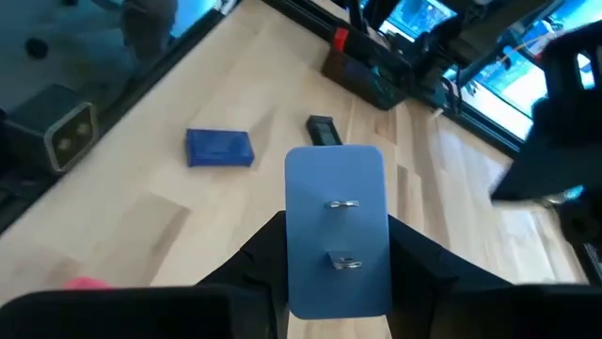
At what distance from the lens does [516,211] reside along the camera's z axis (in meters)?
0.540

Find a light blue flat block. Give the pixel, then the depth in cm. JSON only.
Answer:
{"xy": [336, 229], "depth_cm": 8.2}

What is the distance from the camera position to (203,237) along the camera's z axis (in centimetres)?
25.3

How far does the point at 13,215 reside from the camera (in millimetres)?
201

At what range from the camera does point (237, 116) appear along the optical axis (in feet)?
1.144

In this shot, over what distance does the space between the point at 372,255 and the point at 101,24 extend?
1757 millimetres

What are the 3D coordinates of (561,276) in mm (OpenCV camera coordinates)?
(410, 173, 487)

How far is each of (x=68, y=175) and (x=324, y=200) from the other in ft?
0.784

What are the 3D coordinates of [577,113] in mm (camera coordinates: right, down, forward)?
(120, -25, 134)

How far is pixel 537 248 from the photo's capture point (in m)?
0.501

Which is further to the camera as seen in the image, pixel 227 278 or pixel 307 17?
pixel 307 17

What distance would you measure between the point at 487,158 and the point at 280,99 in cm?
44.8

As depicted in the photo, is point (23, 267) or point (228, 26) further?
point (228, 26)

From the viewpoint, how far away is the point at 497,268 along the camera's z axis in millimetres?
419

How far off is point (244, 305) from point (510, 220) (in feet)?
1.933

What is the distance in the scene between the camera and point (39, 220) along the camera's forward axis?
206mm

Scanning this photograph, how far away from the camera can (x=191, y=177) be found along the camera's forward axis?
0.279m

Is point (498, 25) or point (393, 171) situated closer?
point (393, 171)
